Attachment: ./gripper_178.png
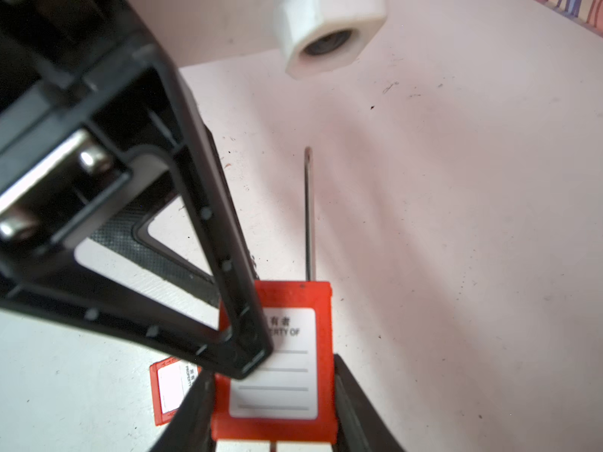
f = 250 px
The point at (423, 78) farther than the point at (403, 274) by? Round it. Looks like 8 centimetres.
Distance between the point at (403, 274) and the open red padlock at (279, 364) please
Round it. ~16 centimetres
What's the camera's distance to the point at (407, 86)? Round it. 30 centimetres, roughly.
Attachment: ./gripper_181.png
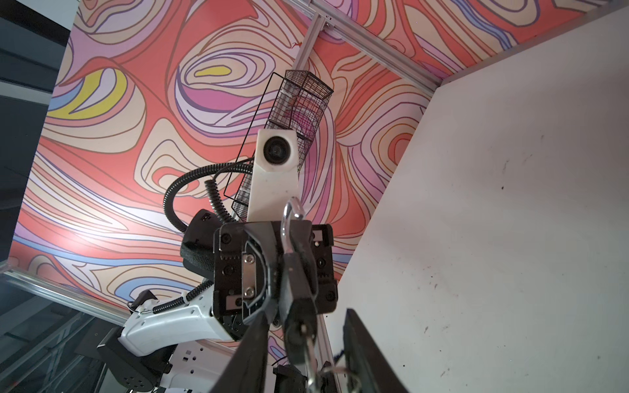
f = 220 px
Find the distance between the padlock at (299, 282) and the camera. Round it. Roughly 9 centimetres.
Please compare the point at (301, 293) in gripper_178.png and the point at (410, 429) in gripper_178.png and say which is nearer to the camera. That's the point at (301, 293) in gripper_178.png.
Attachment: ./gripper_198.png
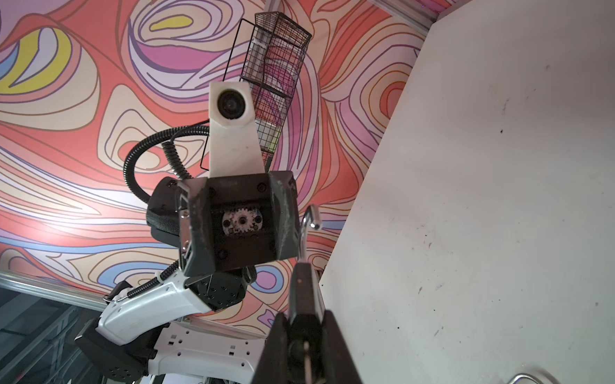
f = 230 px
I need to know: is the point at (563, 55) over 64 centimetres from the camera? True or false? False
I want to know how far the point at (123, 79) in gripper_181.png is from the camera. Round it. It's about 60 centimetres away.
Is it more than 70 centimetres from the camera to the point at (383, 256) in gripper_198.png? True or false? False
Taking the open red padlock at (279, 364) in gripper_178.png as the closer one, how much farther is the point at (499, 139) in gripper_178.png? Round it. I'd say 18 centimetres.
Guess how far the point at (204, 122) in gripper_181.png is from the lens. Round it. That's 64 centimetres.
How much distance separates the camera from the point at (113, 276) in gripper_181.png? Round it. Approximately 69 centimetres.
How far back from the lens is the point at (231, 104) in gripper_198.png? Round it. About 19 centimetres from the camera.
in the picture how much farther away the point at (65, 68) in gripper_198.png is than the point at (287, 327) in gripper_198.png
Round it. Looks like 46 centimetres.
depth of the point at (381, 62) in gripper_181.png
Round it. Its depth is about 65 centimetres.
